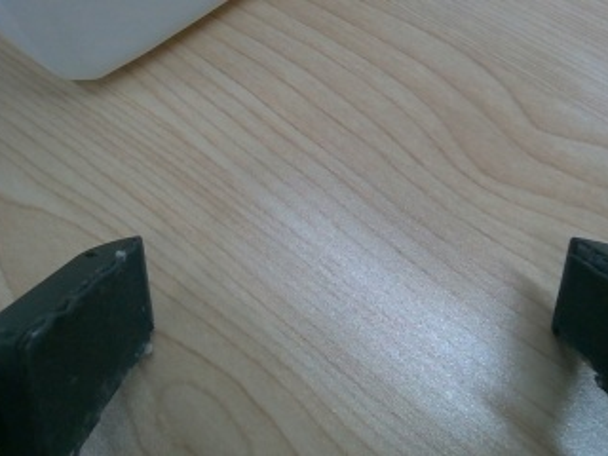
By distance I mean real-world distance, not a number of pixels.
The distance of point <346, 139> from point <474, 356> is about 7 centimetres.
Between point <553, 390> and point <346, 139>, the one that comes first in depth is point <553, 390>.
From the look of it, point <474, 356> is 9 centimetres from the camera.
Measured in 3D, the distance from point <553, 390> to point <308, 329> is 6 centimetres.
Between point <365, 86> and point <398, 379>, the one more in the foreground is point <398, 379>.
